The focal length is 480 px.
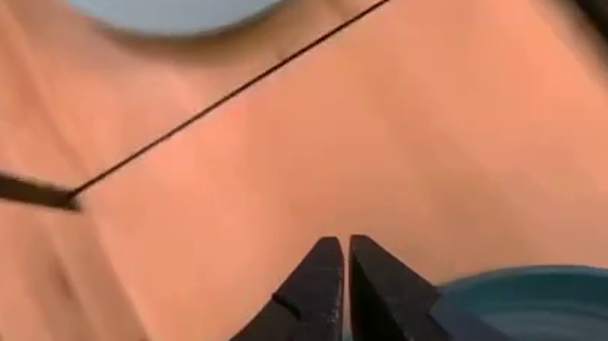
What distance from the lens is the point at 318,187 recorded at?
7.27 inches

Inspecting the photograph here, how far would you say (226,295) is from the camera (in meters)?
0.181

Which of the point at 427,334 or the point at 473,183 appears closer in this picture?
the point at 427,334

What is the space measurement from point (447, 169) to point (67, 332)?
0.632ft

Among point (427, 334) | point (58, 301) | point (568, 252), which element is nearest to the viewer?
point (427, 334)

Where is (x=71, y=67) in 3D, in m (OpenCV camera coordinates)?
(-0.123, -0.054, 0.252)

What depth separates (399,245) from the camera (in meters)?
0.178

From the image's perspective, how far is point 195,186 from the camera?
0.189 meters

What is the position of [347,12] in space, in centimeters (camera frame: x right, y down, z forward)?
(2.2, -7.9, 24.3)

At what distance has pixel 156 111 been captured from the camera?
24.5cm

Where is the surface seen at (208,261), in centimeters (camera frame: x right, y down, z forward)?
(-3.7, 3.5, 18.4)

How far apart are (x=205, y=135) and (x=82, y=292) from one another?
0.359 ft

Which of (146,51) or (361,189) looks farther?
(146,51)

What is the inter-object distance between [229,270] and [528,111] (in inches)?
5.03

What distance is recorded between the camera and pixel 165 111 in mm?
244

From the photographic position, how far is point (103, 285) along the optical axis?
0.233 m

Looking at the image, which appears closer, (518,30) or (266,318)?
(266,318)

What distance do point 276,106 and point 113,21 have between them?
10.5cm

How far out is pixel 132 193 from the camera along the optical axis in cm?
19.0

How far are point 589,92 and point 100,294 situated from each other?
23.0 cm

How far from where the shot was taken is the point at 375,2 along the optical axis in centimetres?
24.2

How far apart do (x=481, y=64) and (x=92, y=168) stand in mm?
188

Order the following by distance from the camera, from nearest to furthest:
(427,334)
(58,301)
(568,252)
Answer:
(427,334), (568,252), (58,301)
